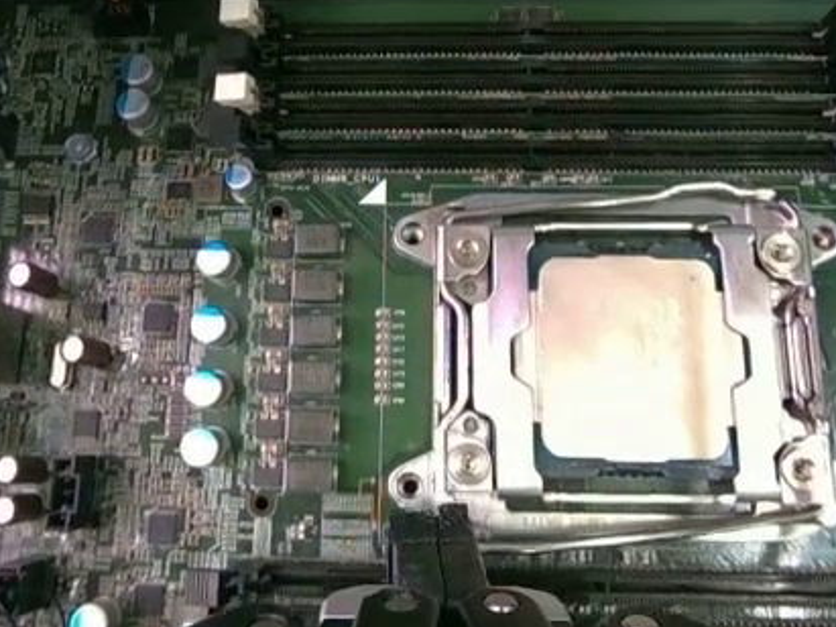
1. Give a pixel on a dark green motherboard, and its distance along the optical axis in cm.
(328, 345), 17.8 cm
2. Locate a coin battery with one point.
No coin battery in view, so I can't say.
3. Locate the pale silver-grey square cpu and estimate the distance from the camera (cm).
(627, 353), 17.2 cm
